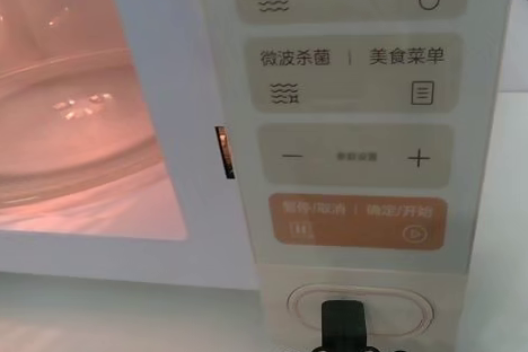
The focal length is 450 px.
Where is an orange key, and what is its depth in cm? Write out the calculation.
Location: (355, 222)
Endpoints: (271, 218), (447, 225)
Apparent size = sqrt((447 - 271)^2 + (225 - 218)^2) = 176 px
True size ≈ 6.0 cm
Depth = focal length * true size / apparent size = 450 * 6.0 / 176 = 15.3 cm
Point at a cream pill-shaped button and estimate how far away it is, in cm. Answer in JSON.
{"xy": [394, 306], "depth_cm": 17.2}
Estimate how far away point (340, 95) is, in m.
0.126
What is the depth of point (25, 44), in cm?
43.1
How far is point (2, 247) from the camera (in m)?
0.228
